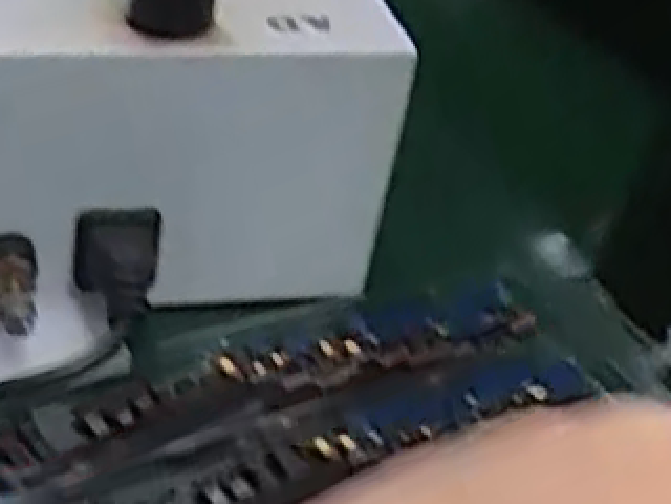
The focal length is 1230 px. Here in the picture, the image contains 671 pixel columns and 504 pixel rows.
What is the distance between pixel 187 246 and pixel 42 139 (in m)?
0.068

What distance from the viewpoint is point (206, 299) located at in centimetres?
44.4

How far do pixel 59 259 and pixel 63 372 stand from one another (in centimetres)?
6.3

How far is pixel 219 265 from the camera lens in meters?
0.437

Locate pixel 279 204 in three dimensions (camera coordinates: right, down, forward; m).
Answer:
(-0.019, -0.016, 0.428)

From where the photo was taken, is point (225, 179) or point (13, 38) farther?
point (225, 179)

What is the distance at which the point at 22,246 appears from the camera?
400mm

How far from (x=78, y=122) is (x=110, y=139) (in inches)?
0.50

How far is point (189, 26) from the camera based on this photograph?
39.2cm

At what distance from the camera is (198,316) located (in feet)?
1.411

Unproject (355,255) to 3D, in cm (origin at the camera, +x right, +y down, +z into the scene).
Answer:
(0.7, 0.1, 44.8)

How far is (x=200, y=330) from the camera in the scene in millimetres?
422

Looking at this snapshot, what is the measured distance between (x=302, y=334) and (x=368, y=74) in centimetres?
9.3

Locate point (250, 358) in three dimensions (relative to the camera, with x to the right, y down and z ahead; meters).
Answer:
(-0.029, 0.036, 0.420)

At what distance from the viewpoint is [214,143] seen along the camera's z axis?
407 mm

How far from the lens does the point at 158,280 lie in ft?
1.417

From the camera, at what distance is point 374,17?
40.6 centimetres

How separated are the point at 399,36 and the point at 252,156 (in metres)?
0.061

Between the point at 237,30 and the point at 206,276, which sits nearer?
the point at 237,30

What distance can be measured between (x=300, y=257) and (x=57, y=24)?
4.83 inches
